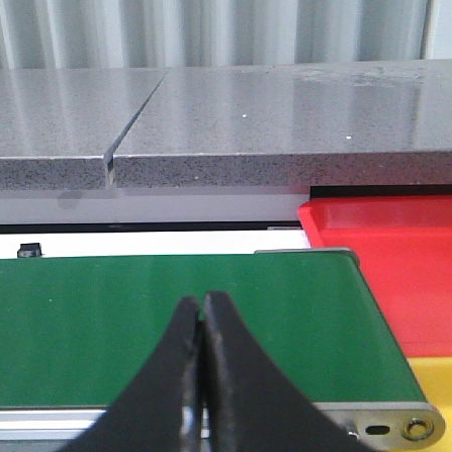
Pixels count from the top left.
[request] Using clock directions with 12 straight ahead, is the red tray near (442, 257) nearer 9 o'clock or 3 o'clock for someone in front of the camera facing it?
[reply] 9 o'clock.
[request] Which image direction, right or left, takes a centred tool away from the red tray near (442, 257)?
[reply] Left.
